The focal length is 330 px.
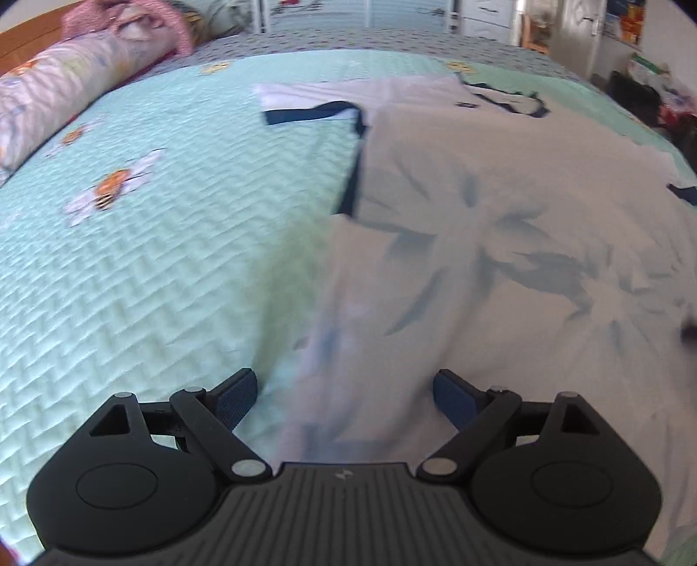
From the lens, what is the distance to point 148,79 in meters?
0.643

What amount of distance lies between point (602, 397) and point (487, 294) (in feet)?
0.304

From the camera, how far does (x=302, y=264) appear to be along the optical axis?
7.64 inches

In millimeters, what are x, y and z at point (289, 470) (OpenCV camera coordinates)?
(-12, 38, 62)

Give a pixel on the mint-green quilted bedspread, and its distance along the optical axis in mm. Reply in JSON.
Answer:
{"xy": [153, 261], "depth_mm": 207}

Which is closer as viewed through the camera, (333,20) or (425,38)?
(425,38)

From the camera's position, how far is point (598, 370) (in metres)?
0.137

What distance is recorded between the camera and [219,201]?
243 millimetres

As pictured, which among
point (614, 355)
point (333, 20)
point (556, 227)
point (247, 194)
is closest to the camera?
point (614, 355)

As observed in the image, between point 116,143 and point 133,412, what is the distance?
1.636 feet

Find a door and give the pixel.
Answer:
(583, 35)

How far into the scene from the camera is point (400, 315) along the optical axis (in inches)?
6.63

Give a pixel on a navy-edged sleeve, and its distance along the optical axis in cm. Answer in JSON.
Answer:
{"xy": [314, 114], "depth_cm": 33.3}

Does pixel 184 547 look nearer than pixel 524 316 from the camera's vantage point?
Yes

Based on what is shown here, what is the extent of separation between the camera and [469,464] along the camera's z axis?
62 mm

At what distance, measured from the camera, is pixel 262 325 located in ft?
0.556

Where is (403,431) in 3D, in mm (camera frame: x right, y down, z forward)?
(27, 60, 133)

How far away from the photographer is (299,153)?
0.278 m

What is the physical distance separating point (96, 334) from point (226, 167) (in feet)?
0.626

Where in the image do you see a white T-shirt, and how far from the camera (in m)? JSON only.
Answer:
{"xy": [478, 209], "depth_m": 0.214}

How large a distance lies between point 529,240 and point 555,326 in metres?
0.068
